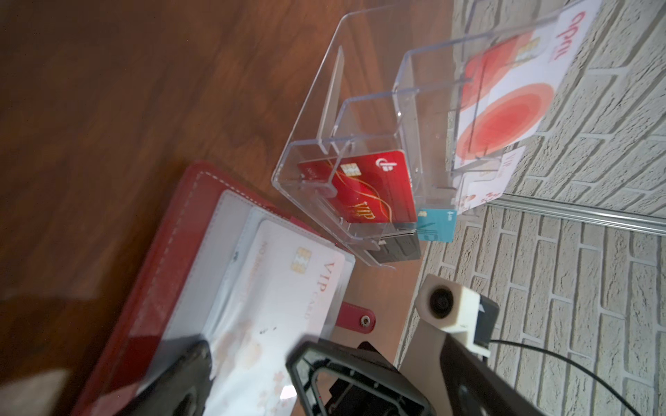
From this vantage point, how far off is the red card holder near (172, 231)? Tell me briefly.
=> The red card holder near (172, 231) lies at roughly 2.9in from the camera.
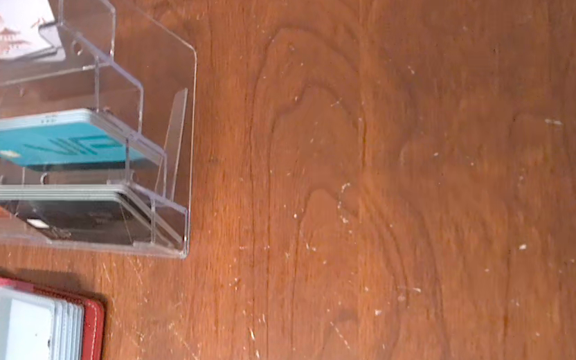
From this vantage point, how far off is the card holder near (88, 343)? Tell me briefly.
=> The card holder near (88, 343) lies at roughly 9.5in from the camera.
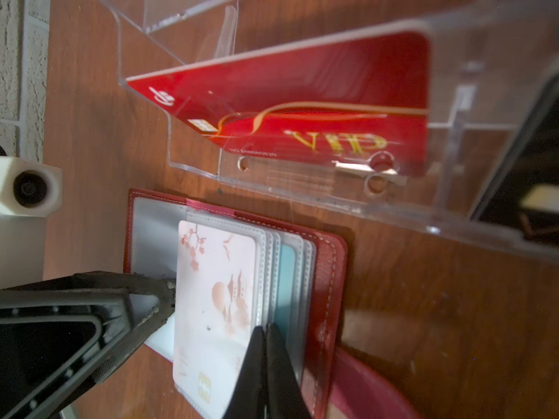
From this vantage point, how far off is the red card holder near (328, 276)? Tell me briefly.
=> The red card holder near (328, 276) lies at roughly 3.7in from the camera.
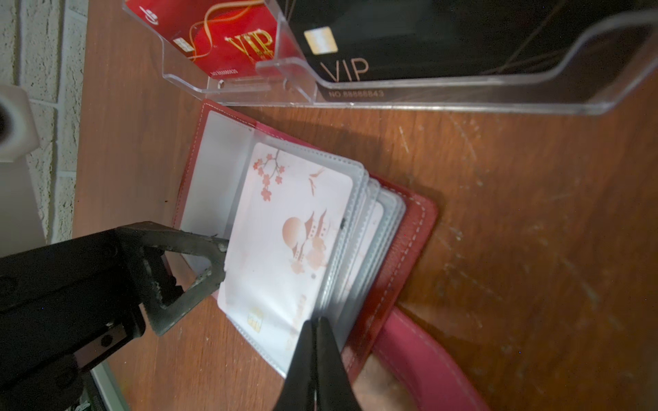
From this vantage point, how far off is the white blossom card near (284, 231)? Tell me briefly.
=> The white blossom card near (284, 231) lies at roughly 4.0in from the camera.
